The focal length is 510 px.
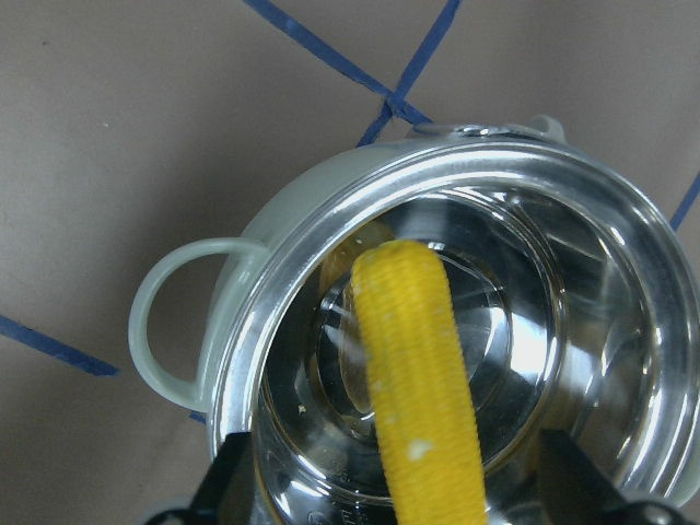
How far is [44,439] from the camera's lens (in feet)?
1.024

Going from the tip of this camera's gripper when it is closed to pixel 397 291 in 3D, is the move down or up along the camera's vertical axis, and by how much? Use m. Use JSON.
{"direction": "up", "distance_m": 0.045}

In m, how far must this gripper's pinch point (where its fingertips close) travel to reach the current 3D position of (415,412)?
0.069

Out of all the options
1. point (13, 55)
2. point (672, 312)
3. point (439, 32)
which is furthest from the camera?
point (439, 32)

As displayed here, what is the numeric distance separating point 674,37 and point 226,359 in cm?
39.2

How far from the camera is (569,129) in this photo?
14.29 inches

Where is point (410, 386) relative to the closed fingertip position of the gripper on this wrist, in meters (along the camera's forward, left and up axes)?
(0.066, -0.013, 0.003)

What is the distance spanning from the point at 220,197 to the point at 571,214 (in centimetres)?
20.1

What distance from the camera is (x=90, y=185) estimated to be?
29.5 centimetres

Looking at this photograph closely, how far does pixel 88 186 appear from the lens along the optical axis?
11.63 inches

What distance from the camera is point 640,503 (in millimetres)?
106

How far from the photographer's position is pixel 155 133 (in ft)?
0.982

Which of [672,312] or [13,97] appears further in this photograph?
[13,97]

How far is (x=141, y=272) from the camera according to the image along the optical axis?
0.310 metres

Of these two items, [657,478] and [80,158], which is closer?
[657,478]

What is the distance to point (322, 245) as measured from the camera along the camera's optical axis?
0.196 m

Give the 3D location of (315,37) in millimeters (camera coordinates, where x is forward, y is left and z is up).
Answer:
(311, 23, 139)

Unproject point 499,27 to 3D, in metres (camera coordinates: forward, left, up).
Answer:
(0.338, -0.098, 0.158)

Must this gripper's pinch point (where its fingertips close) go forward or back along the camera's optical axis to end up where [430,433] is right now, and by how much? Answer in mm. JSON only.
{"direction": "forward", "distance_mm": 67}

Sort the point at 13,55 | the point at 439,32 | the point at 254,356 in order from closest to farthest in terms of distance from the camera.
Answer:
the point at 254,356 < the point at 13,55 < the point at 439,32

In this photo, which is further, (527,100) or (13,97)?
(527,100)

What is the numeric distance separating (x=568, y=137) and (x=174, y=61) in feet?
0.881

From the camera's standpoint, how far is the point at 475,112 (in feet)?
1.128

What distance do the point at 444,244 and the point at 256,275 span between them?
0.474 feet

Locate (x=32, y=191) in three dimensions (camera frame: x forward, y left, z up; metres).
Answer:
(0.289, 0.183, 0.041)

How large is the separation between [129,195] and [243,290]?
15.0 cm

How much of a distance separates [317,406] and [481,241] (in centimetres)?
13.9
